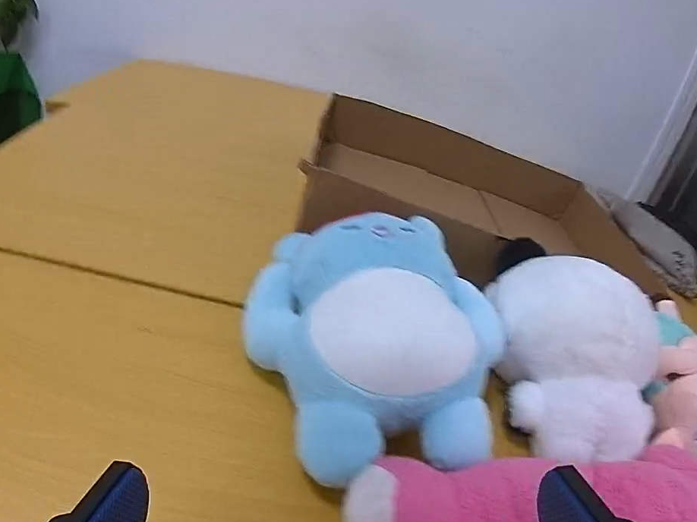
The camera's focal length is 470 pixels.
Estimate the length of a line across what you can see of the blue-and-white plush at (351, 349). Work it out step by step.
True size ≈ 18.0 cm
Opposite edges: (258, 364), (502, 327)
Size in pixels = √((502 − 258)² + (364 − 327)²) = 247 px
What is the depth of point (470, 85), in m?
0.927
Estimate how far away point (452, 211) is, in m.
0.615
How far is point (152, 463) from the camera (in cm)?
25.5
